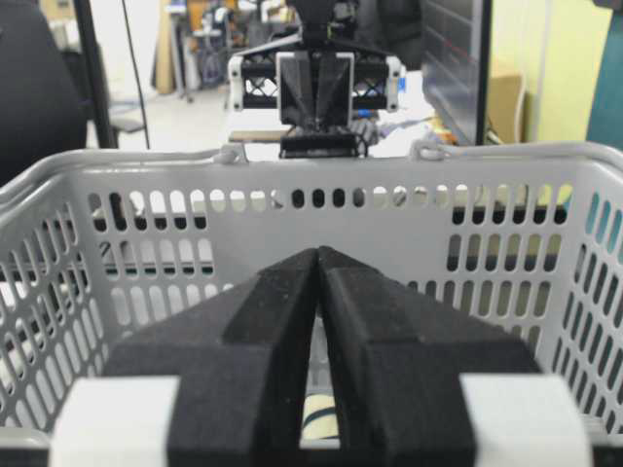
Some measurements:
> camera to the point at <214, 382> distance pls
I need it in mm. A rough figure will do. Tell me briefly.
I'd say 81 millimetres.
> Is the camera closer to the point at <457, 315> than to the point at <283, 286>?
yes
> What depth would a depth sensor at the camera report for the point at <97, 408>? I need it in mm. A rough figure will do. Tell me briefly.
Roughly 80 millimetres.
> What depth would a depth sensor at the camera report for the point at <125, 402>? I need it in mm. A rough figure will do. Tell me briefly.
Close to 80 millimetres.
> How far away from the viewer does the point at <493, 451> sit? I need it in mm. A rough figure will do. Tell me briefly.
It's roughly 78 millimetres from the lens.
> I'd like the distance from the camera to the point at <463, 341>. I need it in mm. A rough figure will do. Tell me briefly.
The depth is 89 millimetres.
